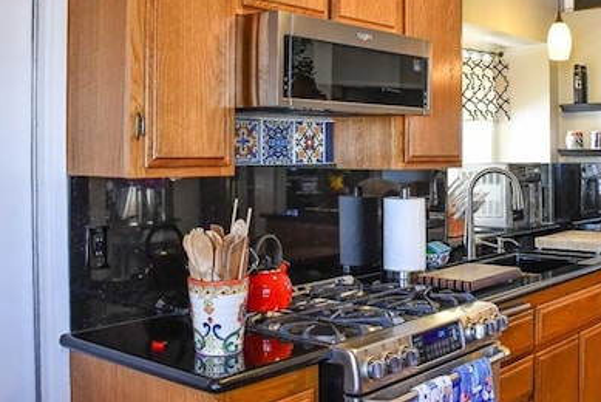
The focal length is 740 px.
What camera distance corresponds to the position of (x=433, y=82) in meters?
2.86

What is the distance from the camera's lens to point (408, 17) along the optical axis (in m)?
2.72

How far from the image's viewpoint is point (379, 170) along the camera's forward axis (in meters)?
2.96

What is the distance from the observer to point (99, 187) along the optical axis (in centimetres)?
220

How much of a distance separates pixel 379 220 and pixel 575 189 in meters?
1.87

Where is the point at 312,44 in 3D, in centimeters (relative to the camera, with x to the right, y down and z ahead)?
(4, -47, 218)

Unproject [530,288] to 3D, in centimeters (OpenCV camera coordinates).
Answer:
(85, 32, 269)

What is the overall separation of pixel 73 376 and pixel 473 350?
3.84 feet

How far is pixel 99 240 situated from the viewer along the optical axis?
2.21 m

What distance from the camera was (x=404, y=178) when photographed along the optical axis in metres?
3.13

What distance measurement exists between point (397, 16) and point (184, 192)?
40.6 inches

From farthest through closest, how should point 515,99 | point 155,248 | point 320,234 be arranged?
point 515,99, point 320,234, point 155,248

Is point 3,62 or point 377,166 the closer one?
point 3,62

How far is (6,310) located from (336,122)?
131 cm

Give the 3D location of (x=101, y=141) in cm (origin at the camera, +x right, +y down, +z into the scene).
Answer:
(-53, -16, 203)

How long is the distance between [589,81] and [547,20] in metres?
0.43

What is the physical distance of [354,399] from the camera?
1.90m

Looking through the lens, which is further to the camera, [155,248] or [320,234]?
[320,234]

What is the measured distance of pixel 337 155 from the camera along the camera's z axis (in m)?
2.83

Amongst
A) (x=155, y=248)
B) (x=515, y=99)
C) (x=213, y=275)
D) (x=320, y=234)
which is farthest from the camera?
(x=515, y=99)

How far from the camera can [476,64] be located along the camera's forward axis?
399cm

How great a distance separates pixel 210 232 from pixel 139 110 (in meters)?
0.36

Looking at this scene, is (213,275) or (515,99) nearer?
(213,275)
